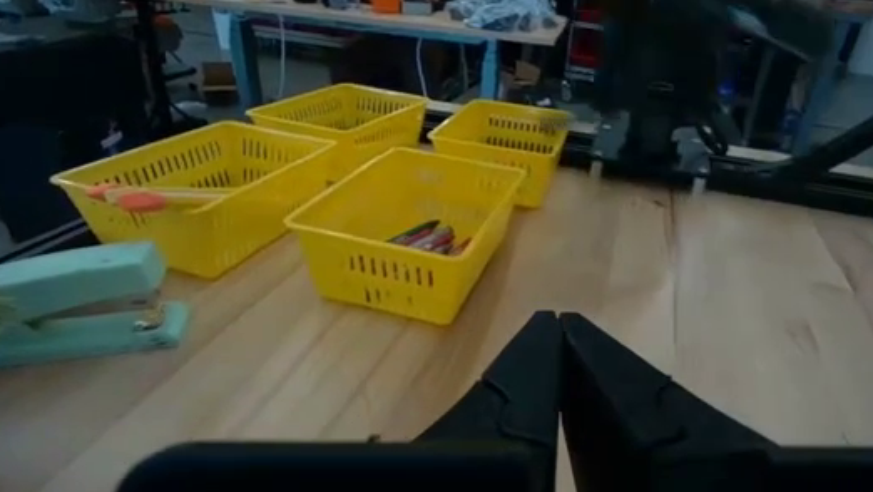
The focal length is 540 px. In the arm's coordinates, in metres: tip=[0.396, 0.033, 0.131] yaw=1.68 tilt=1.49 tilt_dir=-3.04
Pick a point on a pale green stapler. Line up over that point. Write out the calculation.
Pale green stapler: pixel (71, 305)
Going straight down, the gripper lands: below the picture
Gap right in the picture ~ -0.225 m
Gap up in the picture ~ 0.139 m
Picture right, in the arm's axes = (cos(yaw), sin(yaw)) = (cos(1.68), sin(1.68)) = (-0.109, 0.994)
Picture up, in the arm's axes = (-sin(yaw), cos(yaw)) = (-0.994, -0.109)
Move = gap right * picture right + gap up * picture up = -0.225 * (-0.109, 0.994) + 0.139 * (-0.994, -0.109) = (-0.114, -0.239) m
Goal = tip + move = (0.396, 0.033) + (-0.114, -0.239) = (0.282, -0.206) m
Distance to move = sqrt((-0.114)**2 + (-0.239)**2) = 0.265 m
Lined up before moving (within 0.02 m)? 0.265 >= 0.02, so no
